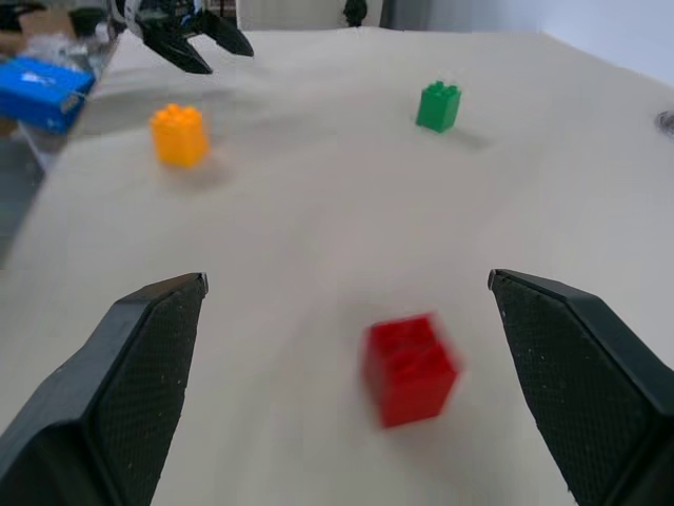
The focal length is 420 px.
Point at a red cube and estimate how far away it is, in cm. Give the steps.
Location: (411, 371)
Edge pixels: (399, 320), (423, 419)
Size in pixels = √((423 − 399)² + (419 − 320)²) = 102 px
True size ≈ 4.4 cm
Depth = focal length × true size / size in pixels = 420 × 4.4 / 102 = 18.1 cm
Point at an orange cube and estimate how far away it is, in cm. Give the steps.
Location: (179, 132)
Edge pixels: (172, 103), (186, 167)
Size in pixels = √((186 − 172)² + (167 − 103)²) = 66 px
True size ≈ 5.2 cm
Depth = focal length × true size / size in pixels = 420 × 5.2 / 66 = 33.1 cm
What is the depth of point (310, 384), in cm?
19.7
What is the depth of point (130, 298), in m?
0.076
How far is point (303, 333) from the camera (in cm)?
21.9
